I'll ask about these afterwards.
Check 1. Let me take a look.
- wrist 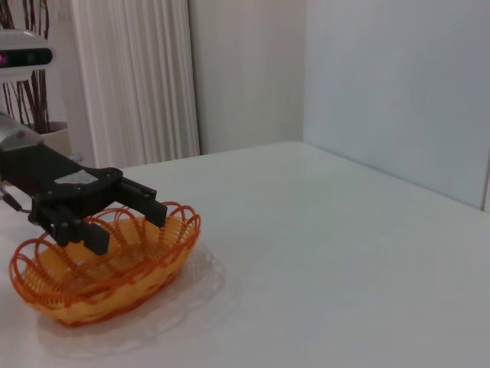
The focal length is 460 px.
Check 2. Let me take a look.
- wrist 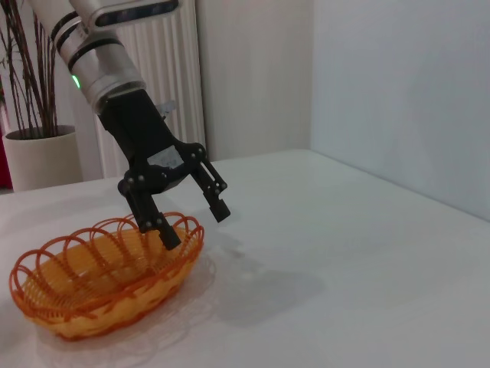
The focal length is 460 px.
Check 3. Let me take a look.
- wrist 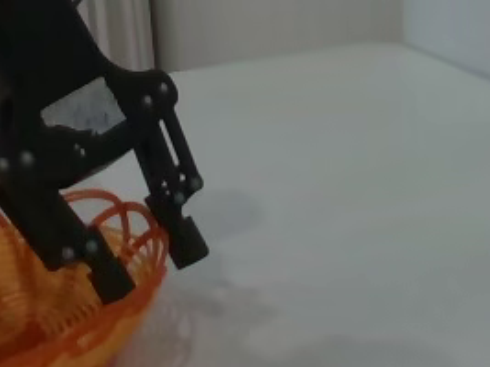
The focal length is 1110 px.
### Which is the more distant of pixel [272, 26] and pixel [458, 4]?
pixel [272, 26]

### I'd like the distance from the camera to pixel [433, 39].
0.820 m

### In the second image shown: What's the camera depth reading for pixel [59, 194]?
0.689 m

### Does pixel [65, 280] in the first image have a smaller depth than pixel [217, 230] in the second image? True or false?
true

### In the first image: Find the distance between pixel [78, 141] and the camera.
1.873 m

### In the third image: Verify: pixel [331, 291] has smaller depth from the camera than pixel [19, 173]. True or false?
false

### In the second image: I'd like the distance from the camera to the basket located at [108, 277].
0.435 m

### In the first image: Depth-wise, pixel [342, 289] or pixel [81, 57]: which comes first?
pixel [342, 289]

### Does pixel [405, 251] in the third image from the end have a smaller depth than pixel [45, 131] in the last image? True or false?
false

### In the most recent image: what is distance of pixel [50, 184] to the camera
0.360 m

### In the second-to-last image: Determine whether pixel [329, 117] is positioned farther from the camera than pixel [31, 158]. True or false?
false

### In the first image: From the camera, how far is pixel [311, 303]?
0.377 m

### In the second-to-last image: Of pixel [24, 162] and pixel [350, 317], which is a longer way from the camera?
pixel [24, 162]

